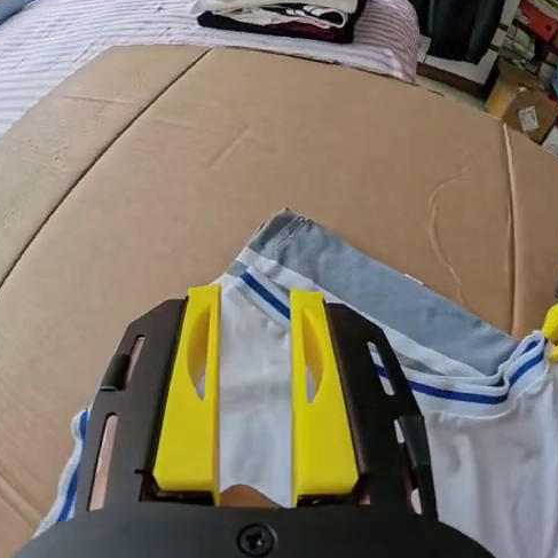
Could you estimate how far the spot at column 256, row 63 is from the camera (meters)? 0.646 m.
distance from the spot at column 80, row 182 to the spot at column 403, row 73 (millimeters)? 800 mm.
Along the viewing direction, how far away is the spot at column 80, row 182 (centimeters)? 48.2 cm.
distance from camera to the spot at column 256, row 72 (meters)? 0.626 m.
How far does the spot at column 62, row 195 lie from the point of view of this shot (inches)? 18.6 in.
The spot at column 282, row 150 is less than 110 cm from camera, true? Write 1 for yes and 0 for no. 1
